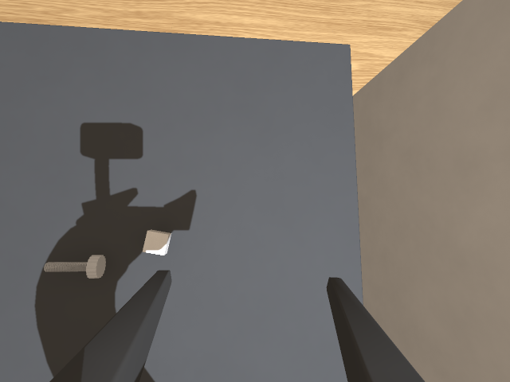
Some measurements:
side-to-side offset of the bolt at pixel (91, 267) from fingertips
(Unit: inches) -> Just about 7.9 in to the left.
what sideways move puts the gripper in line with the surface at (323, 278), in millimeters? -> 100 mm to the right, roughly.
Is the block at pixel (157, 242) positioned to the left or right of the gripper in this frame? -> Left, that's it.
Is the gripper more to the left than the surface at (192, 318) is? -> no
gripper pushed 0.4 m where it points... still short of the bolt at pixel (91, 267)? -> no
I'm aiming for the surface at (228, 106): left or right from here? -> Pretty sure it's left.
